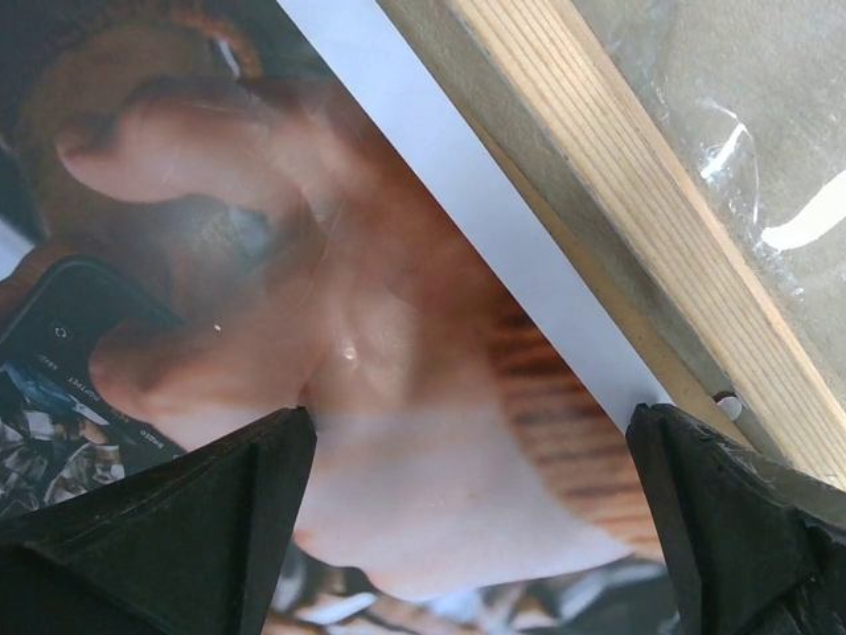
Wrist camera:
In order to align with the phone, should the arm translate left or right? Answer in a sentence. Measured against the claw, the phone lies left.
